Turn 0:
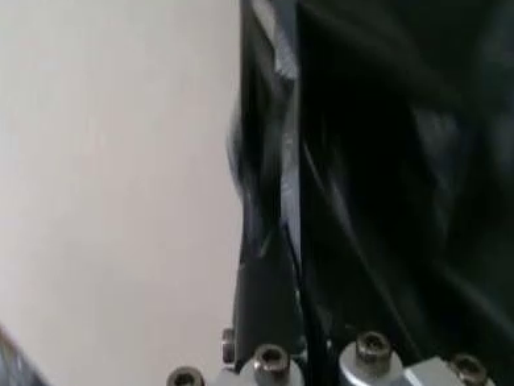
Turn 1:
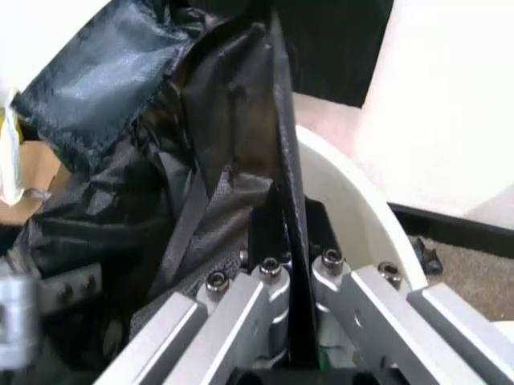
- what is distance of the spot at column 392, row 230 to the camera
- ~19 centimetres
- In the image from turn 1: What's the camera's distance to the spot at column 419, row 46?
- ~30 centimetres
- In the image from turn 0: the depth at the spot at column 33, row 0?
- ~34 centimetres
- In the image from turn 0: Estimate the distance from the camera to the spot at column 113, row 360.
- ~51 centimetres
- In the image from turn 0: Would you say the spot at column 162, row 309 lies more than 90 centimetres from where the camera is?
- no
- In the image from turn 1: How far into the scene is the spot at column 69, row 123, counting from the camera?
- ~15 centimetres
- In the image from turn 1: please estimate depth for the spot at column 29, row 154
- ~49 centimetres
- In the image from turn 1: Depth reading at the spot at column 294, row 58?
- ~31 centimetres
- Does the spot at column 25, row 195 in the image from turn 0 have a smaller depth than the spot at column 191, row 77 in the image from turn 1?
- no
